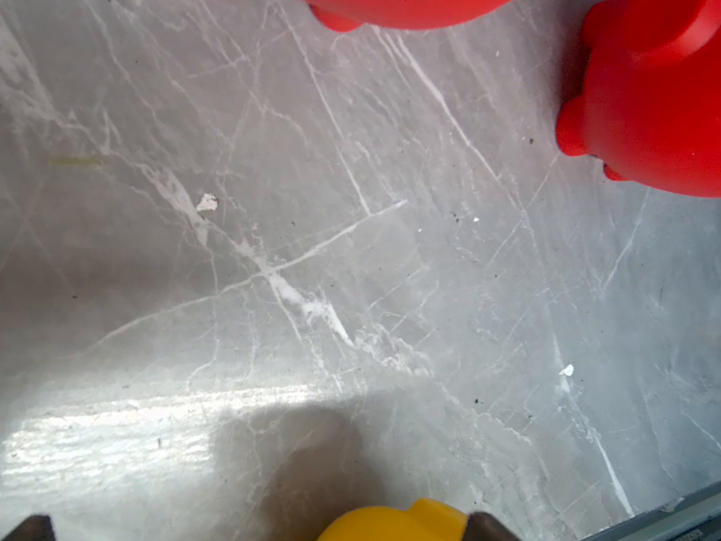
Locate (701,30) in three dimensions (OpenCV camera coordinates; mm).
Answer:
(118, -80, 192)

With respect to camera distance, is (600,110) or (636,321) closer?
(600,110)

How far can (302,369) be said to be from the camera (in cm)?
17.5

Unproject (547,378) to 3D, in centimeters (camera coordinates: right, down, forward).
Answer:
(10.7, 6.2, 28.5)

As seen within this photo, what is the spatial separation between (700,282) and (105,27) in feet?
1.411

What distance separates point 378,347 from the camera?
199 millimetres

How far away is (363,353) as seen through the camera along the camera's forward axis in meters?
0.194

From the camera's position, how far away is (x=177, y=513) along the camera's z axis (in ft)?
0.480

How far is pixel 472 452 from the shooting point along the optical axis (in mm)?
251

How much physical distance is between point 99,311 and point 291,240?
0.074 metres

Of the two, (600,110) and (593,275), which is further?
(593,275)

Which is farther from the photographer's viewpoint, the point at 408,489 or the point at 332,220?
the point at 408,489

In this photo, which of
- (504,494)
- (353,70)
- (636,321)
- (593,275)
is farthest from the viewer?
(636,321)

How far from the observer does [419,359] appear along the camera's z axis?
0.216m

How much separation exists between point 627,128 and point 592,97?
0.86 inches

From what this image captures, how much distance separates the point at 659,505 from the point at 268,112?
1.460 ft

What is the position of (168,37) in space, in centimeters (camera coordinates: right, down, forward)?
(-6.1, -6.9, 12.9)

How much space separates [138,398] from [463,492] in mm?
192

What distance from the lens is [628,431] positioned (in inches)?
14.09

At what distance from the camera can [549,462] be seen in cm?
30.0

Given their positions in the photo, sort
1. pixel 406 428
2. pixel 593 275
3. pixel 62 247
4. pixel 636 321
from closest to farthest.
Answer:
pixel 62 247
pixel 406 428
pixel 593 275
pixel 636 321

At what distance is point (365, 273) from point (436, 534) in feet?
0.320

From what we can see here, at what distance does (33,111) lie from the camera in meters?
0.107
